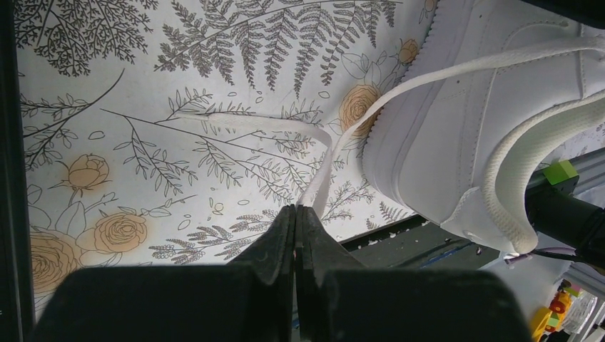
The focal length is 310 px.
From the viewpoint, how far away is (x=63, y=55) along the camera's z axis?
13.3 centimetres

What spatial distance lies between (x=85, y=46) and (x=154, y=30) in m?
0.03

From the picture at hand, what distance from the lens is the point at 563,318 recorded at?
75.1cm

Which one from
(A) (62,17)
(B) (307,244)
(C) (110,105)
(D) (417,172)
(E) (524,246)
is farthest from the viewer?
(D) (417,172)

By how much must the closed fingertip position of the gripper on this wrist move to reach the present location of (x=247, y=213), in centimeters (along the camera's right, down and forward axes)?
(-3.6, 0.8, 6.2)

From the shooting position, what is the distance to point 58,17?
128 mm

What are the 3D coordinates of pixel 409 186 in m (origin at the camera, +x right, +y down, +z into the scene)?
(0.074, 0.008, 0.215)

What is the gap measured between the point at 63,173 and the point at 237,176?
0.09m

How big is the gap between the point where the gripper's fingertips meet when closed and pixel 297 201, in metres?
0.08

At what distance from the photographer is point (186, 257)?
20.1cm

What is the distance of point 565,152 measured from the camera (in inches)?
17.50

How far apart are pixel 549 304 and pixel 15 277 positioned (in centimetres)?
96.4

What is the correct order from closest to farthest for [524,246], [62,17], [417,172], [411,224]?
1. [62,17]
2. [524,246]
3. [417,172]
4. [411,224]

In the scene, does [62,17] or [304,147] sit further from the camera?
[304,147]

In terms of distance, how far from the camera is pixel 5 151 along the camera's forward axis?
12.1 cm

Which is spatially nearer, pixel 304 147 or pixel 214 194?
pixel 214 194

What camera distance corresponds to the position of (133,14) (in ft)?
0.46

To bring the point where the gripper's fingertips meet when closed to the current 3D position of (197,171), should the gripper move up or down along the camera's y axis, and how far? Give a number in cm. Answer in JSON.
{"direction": "up", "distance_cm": 2.0}

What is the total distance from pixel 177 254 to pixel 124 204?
0.05 m

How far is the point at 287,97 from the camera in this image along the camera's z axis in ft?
0.63

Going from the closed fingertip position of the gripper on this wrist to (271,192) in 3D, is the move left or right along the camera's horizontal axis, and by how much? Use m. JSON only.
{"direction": "left", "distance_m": 0.020}

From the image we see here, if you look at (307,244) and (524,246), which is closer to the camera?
(307,244)

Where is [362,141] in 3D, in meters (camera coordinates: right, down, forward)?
(0.045, -0.026, 0.239)

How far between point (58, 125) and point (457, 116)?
0.688 feet

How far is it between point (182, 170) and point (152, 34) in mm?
73

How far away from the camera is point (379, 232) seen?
0.963ft

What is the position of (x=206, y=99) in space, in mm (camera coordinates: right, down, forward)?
(-54, -41, 169)
